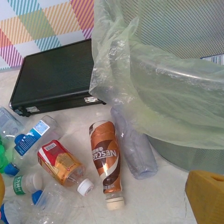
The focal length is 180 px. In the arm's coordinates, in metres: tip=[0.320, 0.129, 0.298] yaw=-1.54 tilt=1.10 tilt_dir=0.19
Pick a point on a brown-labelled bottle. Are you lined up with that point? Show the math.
Brown-labelled bottle: pixel (103, 159)
Going straight down, the gripper lands at: (143, 222)
Offset right in the picture ≈ -0.052 m
Offset up in the picture ≈ 0.100 m
Picture right, in the arm's axes = (cos(yaw), sin(yaw)) = (cos(-1.54), sin(-1.54)) = (0.031, -1.000)
Picture up, in the arm's axes = (-sin(yaw), cos(yaw)) = (1.000, 0.031)
Move = offset right × picture right + offset up × picture up = -0.052 × (0.031, -1.000) + 0.100 × (1.000, 0.031) = (0.098, 0.055) m
Goal = tip + move = (0.320, 0.129) + (0.098, 0.055) = (0.418, 0.184) m
Distance to move = √(0.098² + 0.055²) = 0.112 m
Lined up (within 0.02 m)? 0.112 ≥ 0.02, so no
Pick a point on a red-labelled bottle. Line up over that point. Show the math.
Red-labelled bottle: pixel (59, 163)
Going straight down, the gripper lands at: (143, 222)
Offset right in the picture ≈ -0.141 m
Offset up in the picture ≈ 0.100 m
Picture right, in the arm's axes = (cos(yaw), sin(yaw)) = (cos(-1.54), sin(-1.54)) = (0.031, -1.000)
Picture up, in the arm's axes = (-sin(yaw), cos(yaw)) = (1.000, 0.031)
Move = offset right × picture right + offset up × picture up = -0.141 × (0.031, -1.000) + 0.100 × (1.000, 0.031) = (0.096, 0.144) m
Goal = tip + move = (0.320, 0.129) + (0.096, 0.144) = (0.416, 0.273) m
Distance to move = √(0.096² + 0.144²) = 0.173 m
Lined up already (within 0.02 m)? 0.173 ≥ 0.02, so no
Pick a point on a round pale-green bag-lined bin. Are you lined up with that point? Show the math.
Round pale-green bag-lined bin: pixel (196, 156)
Going straight down, the gripper lands at: (143, 222)
Offset right in the picture ≈ 0.092 m
Offset up in the picture ≈ 0.068 m
Picture right, in the arm's axes = (cos(yaw), sin(yaw)) = (cos(-1.54), sin(-1.54)) = (0.031, -1.000)
Picture up, in the arm's axes = (-sin(yaw), cos(yaw)) = (1.000, 0.031)
Move = offset right × picture right + offset up × picture up = 0.092 × (0.031, -1.000) + 0.068 × (1.000, 0.031) = (0.071, -0.090) m
Goal = tip + move = (0.320, 0.129) + (0.071, -0.090) = (0.391, 0.039) m
Distance to move = √(0.071² + (-0.090)²) = 0.115 m
Lined up (within 0.02 m)? 0.115 ≥ 0.02, so no
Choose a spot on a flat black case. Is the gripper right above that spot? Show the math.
Flat black case: pixel (57, 75)
Going straight down, the gripper lands at: (143, 222)
Offset right in the picture ≈ -0.166 m
Offset up in the picture ≈ 0.342 m
Picture right, in the arm's axes = (cos(yaw), sin(yaw)) = (cos(-1.54), sin(-1.54)) = (0.031, -1.000)
Picture up, in the arm's axes = (-sin(yaw), cos(yaw)) = (1.000, 0.031)
Move = offset right × picture right + offset up × picture up = -0.166 × (0.031, -1.000) + 0.342 × (1.000, 0.031) = (0.337, 0.177) m
Goal = tip + move = (0.320, 0.129) + (0.337, 0.177) = (0.657, 0.306) m
Distance to move = √(0.337² + 0.177²) = 0.381 m
Lined up (within 0.02 m)? 0.381 ≥ 0.02, so no
